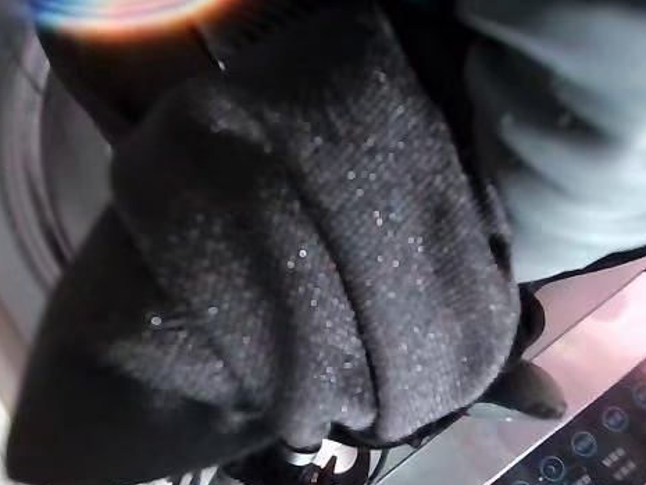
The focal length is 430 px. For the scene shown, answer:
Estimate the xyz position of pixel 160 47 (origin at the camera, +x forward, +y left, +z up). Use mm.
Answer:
(151, 49, 59)

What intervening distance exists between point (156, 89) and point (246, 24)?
3.8 cm

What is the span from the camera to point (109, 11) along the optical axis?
16.9 centimetres

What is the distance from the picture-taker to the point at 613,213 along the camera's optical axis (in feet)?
0.23

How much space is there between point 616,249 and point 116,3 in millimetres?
175

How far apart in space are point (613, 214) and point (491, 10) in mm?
39

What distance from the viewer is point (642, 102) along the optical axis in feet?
0.20

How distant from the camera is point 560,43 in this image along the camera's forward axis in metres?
0.06

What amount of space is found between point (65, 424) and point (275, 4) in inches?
4.49

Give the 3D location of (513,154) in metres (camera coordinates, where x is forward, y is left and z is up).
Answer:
(0.075, -0.033, 0.015)

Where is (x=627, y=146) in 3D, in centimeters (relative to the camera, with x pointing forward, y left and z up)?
(6.5, -4.7, 1.5)

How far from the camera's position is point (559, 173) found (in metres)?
0.07

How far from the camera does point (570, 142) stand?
0.07 m

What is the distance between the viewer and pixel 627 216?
0.236 feet

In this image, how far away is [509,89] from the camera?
0.07m

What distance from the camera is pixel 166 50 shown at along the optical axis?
0.15m
